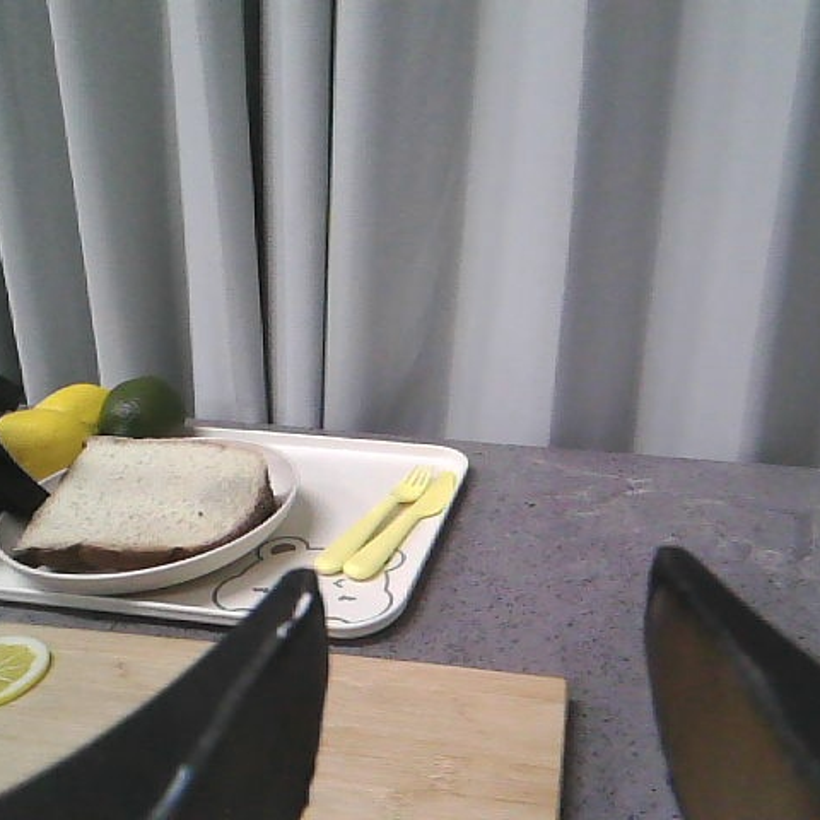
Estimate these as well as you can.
If someone blew on the bread located at (142, 503) from the side facing away from the middle of the photo, which way would it drift in the image, left or right? Answer: right
Placing a thin print of this photo face up on a lightbox and looking down, which side would the bread located at (142, 503) appear on: right or left? Answer: left
